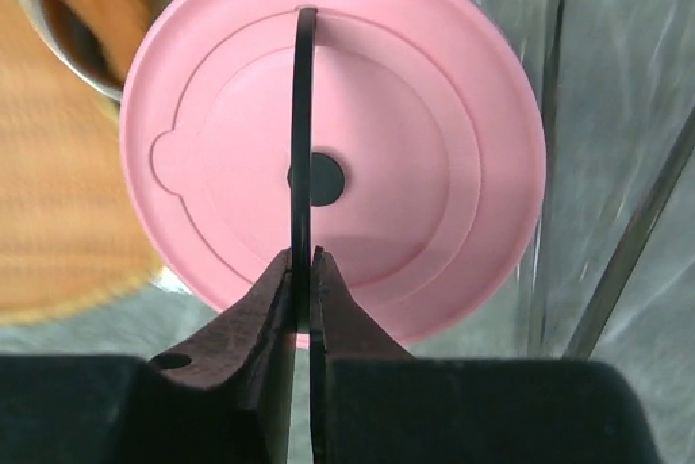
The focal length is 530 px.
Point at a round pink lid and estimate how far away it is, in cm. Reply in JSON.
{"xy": [426, 117], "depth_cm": 15.0}
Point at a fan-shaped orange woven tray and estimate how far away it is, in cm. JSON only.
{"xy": [11, 226], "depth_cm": 30.2}
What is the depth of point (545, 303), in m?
0.297
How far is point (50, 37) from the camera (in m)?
0.222
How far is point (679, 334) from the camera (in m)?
0.295
